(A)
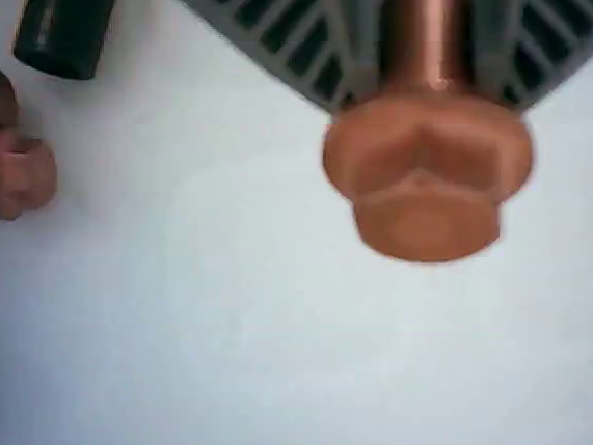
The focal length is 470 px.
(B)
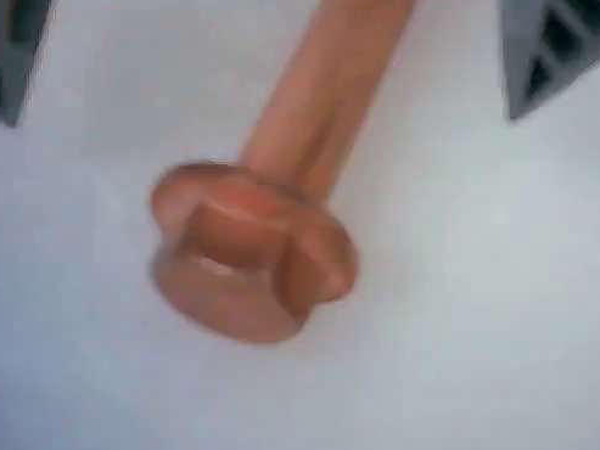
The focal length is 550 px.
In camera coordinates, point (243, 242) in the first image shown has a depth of 9 inches.
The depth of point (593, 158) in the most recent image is 5 inches.
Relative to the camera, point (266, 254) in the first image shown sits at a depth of 9 inches.
